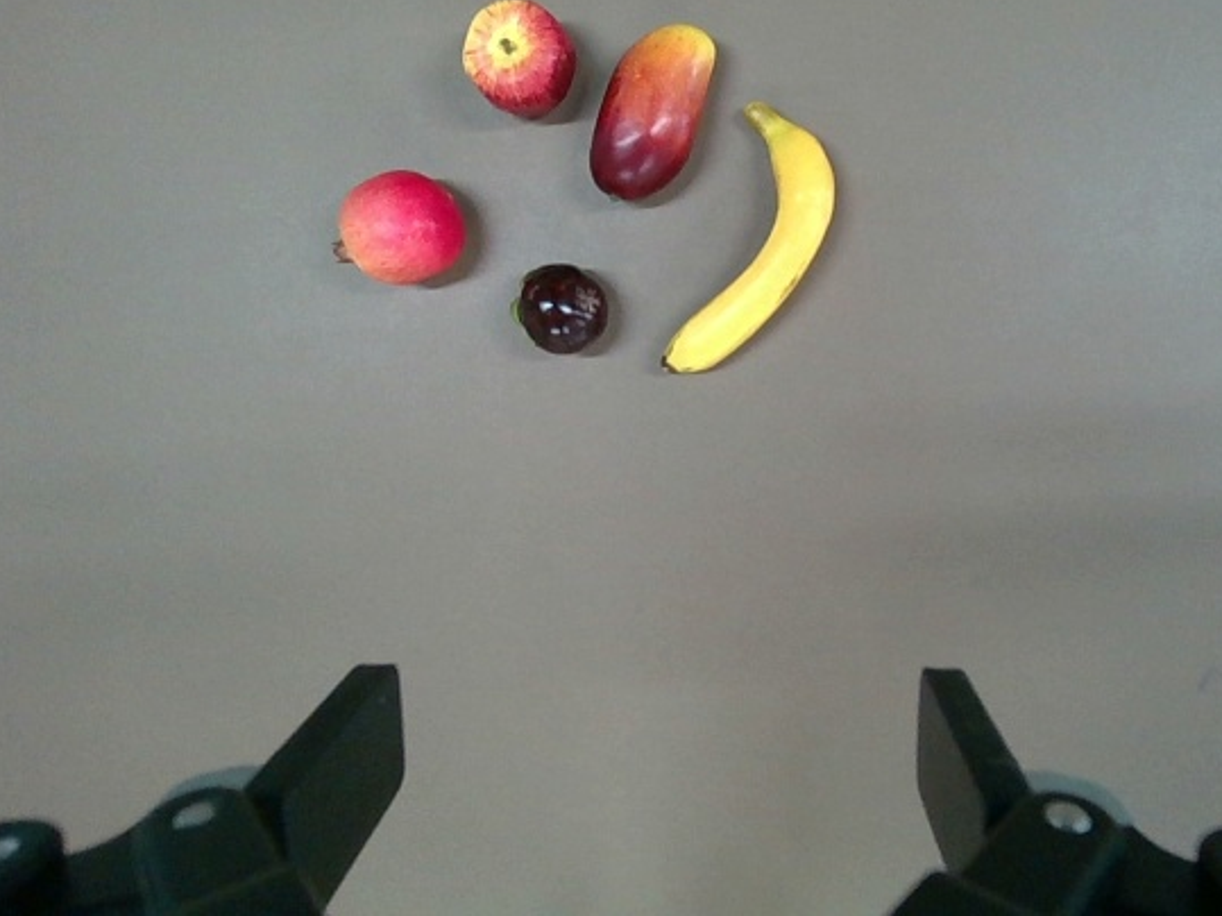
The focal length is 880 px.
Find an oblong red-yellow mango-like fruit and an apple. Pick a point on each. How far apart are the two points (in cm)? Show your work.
Oblong red-yellow mango-like fruit: at (649, 116), depth ≈ 55.8 cm
Apple: at (518, 55), depth ≈ 55.4 cm
Offset across the image ≈ 9.1 cm
Depth offset = 55.8 − 55.4 = 0.4 cm
Total distance = √(offset across the image² + depth offset²) = √(9.1² + 0.4²) = 9.1 cm
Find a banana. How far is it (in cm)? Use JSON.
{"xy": [744, 304], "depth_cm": 58.1}
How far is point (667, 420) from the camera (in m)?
0.630
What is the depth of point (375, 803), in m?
0.139
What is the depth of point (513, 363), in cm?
63.3
